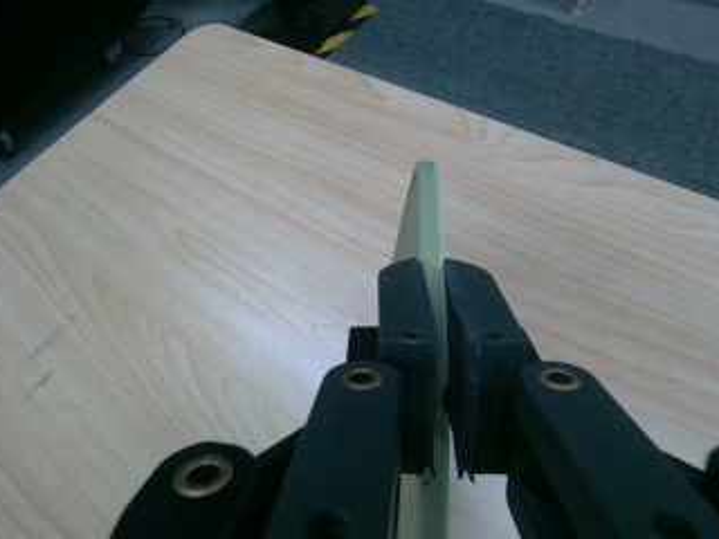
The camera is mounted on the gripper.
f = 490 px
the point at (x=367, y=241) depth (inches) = 12
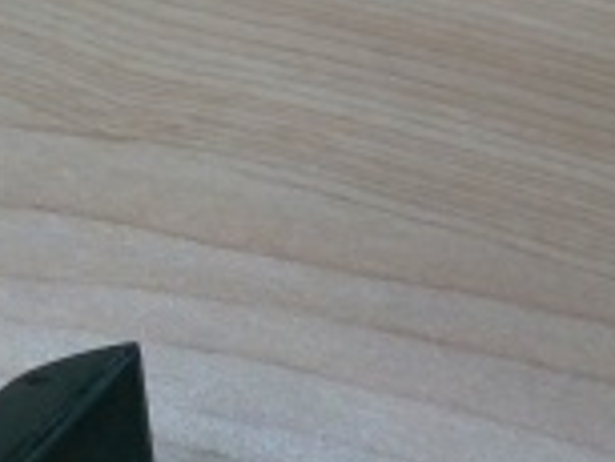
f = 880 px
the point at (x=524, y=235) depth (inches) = 5
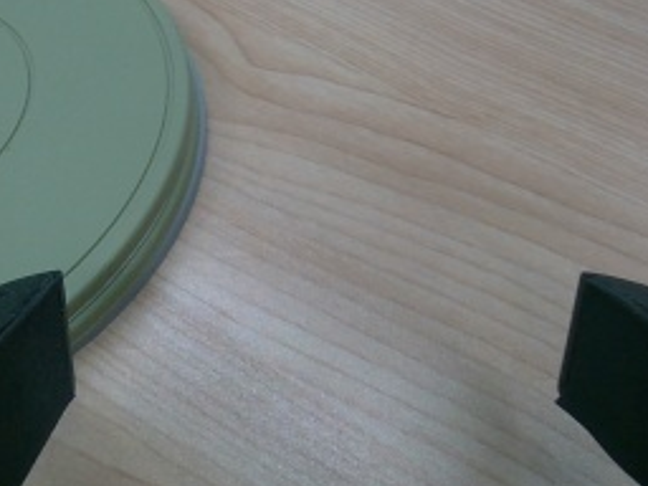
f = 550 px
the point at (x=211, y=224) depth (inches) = 5
